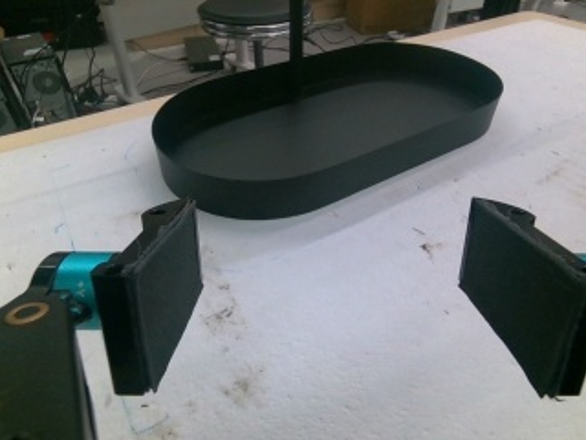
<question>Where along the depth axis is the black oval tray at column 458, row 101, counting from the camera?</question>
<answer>36.7 cm</answer>
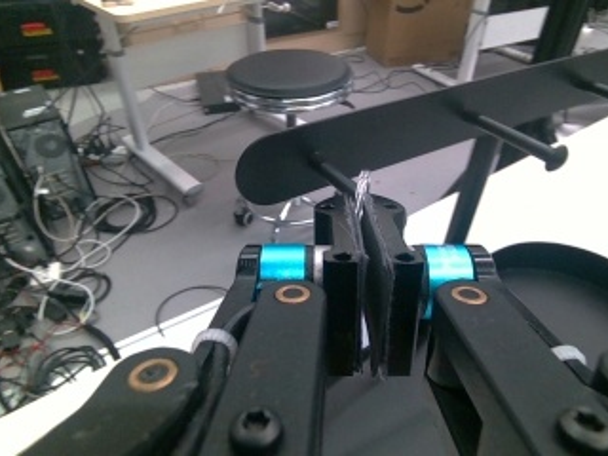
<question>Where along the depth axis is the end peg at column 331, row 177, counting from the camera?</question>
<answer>12.5 cm</answer>
